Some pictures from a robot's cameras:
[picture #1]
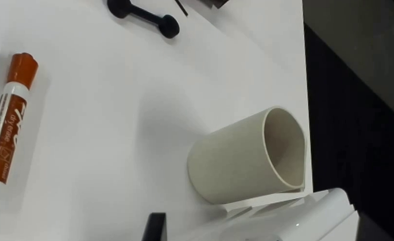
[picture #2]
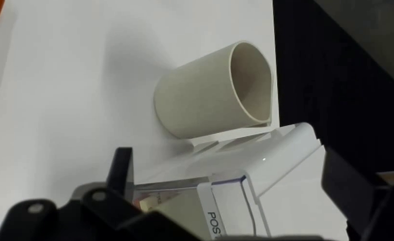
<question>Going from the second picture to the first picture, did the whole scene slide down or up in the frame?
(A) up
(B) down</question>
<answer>(B) down</answer>
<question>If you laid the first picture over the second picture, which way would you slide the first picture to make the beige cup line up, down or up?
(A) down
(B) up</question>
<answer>(B) up</answer>
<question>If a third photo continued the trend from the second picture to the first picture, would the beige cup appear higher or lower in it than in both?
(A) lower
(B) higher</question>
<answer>(A) lower</answer>
